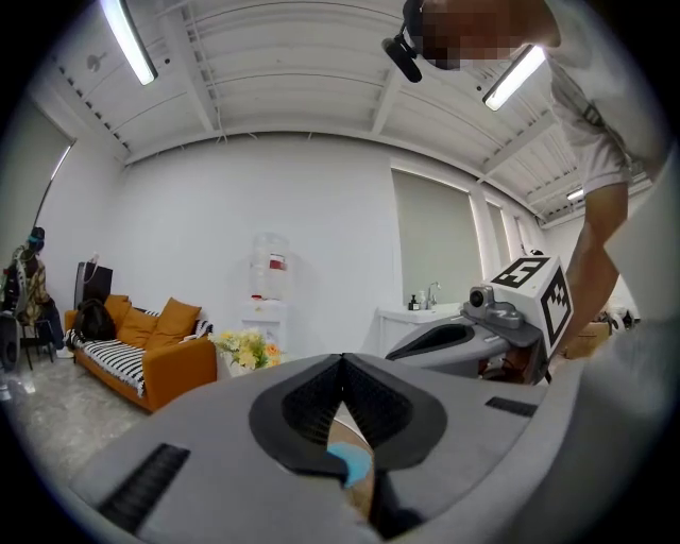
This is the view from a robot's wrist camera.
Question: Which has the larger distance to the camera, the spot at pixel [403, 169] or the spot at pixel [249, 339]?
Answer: the spot at pixel [403, 169]

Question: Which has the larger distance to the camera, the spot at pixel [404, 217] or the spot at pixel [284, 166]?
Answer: the spot at pixel [404, 217]

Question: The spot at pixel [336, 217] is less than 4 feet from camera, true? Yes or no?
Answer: no

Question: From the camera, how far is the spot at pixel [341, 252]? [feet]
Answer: 4.6 feet

